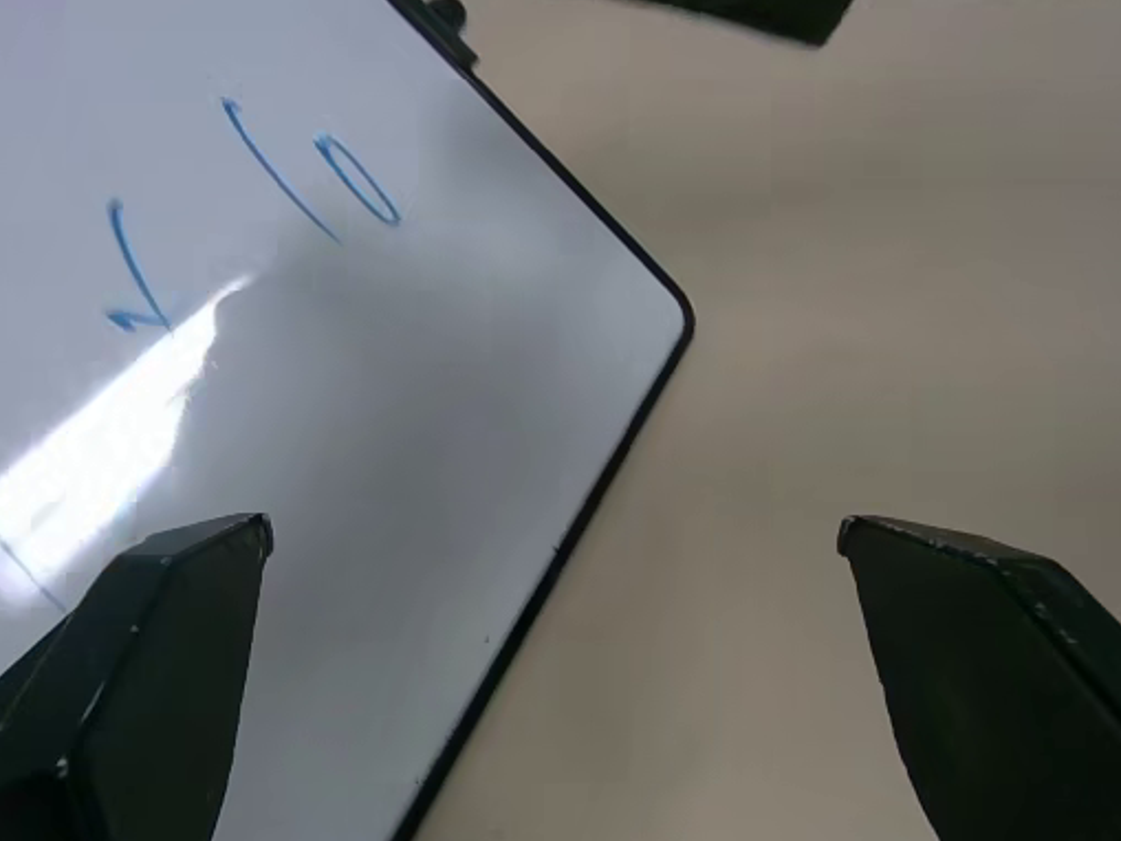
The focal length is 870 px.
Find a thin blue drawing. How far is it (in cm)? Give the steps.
Pixel: (324, 142)
Edge pixels: (321, 137), (397, 223)
Apparent size = sqrt((397 - 321)^2 + (223 - 137)^2) = 115 px
Real size ≈ 3.1 cm
Distance = focal length * real size / apparent size = 870 * 3.1 / 115 = 23.5 cm
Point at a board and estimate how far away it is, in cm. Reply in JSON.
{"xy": [164, 241], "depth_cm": 20.3}
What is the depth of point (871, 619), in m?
0.098
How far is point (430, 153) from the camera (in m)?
0.251
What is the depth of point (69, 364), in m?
0.183
